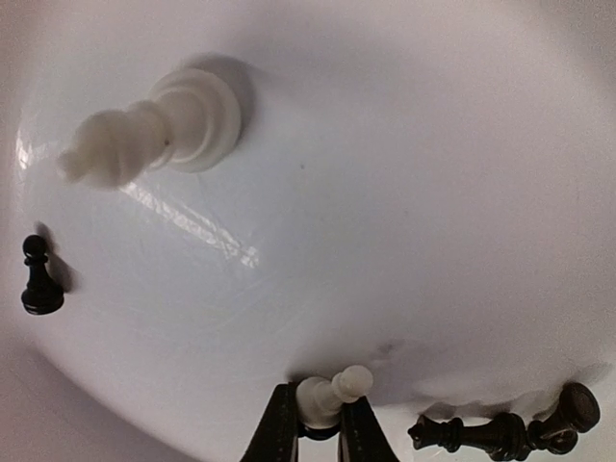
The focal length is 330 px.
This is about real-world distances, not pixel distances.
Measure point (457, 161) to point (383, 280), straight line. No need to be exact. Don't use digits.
thirty millimetres

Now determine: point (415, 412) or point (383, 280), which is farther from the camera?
point (415, 412)

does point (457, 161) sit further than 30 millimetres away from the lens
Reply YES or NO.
YES

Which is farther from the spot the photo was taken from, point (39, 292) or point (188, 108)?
point (39, 292)

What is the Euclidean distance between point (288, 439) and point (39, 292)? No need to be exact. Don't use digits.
eighty-six millimetres

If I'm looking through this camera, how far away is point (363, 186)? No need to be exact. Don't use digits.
sixty-two millimetres

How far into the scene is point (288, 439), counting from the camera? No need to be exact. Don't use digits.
sixty-four millimetres

